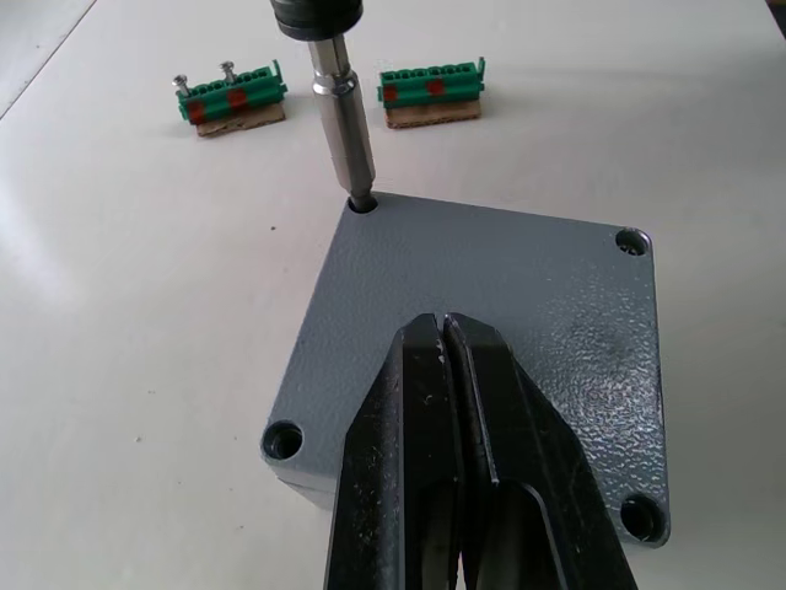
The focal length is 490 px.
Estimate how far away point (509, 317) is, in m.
0.108
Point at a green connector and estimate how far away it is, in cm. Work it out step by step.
Pixel: (432, 85)
Opposite edges: (379, 93), (483, 77)
Span in pixels = sqrt((483 - 379)**2 + (93 - 77)**2) = 105 px
Real span ~ 4.9 cm
Distance from the camera = focal length * real span / span in pixels = 490 * 4.9 / 105 = 22.9 cm
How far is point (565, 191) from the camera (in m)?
0.205
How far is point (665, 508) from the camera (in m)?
0.086
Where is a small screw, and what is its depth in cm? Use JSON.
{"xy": [225, 66], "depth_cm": 21.8}
